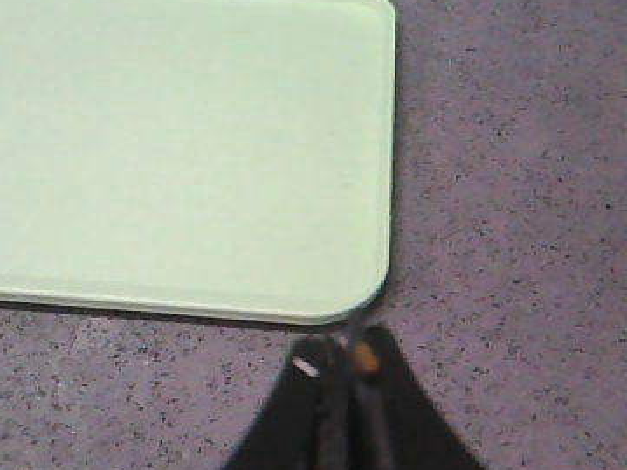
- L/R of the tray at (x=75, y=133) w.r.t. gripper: left
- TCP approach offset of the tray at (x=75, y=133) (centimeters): 31.6
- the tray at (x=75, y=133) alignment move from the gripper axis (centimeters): left 13.4; down 6.8
